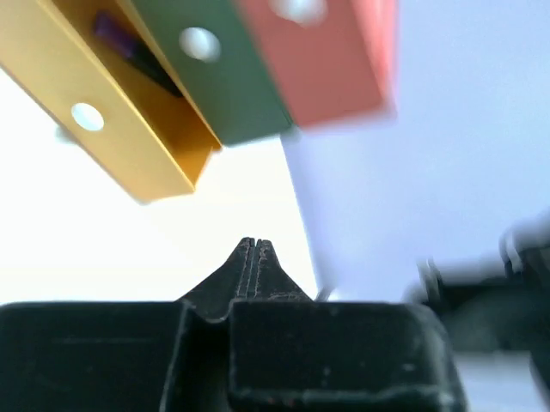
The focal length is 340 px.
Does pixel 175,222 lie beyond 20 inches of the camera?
No
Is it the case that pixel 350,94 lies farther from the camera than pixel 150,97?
No
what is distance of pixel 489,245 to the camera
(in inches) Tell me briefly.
22.3 inches from the camera.
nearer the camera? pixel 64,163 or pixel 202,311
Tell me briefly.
It looks like pixel 202,311 is nearer.
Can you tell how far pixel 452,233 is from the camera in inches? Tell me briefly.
Approximately 23.0 inches.
